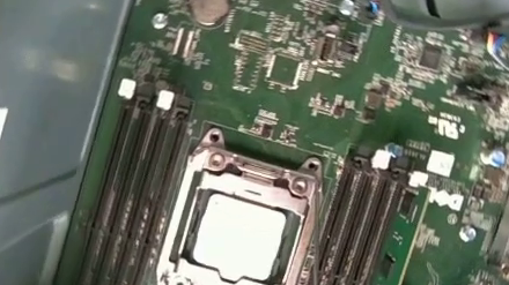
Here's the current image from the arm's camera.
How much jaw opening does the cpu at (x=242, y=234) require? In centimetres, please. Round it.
4
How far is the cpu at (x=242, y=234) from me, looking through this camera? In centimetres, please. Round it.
24
